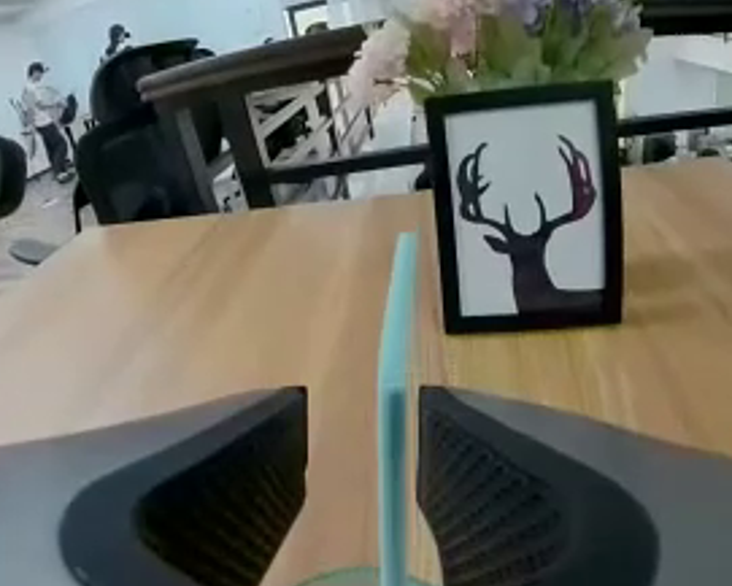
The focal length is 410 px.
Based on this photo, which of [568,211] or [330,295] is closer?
[568,211]

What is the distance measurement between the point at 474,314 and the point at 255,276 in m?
0.273

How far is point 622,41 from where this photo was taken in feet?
0.756

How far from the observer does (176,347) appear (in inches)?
16.04

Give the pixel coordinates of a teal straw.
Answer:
(401, 401)

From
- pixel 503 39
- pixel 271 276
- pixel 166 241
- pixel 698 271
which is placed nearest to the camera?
pixel 503 39

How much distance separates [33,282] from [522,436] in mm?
769

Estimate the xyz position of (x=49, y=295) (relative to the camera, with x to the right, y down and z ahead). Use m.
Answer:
(-0.474, 0.025, 0.538)

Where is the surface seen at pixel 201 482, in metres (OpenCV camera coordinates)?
(-0.031, 0.037, 0.076)

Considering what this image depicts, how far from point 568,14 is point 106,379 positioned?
52.0cm

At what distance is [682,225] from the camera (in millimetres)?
391

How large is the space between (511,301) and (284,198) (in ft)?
1.926

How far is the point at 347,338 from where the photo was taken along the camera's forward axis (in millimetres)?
380

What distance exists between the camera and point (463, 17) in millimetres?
252

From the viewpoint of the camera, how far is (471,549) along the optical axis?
9.8 centimetres

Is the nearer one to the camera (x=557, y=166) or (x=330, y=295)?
(x=557, y=166)

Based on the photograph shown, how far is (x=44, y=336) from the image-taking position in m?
0.452

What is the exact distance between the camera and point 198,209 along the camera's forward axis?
0.825 metres
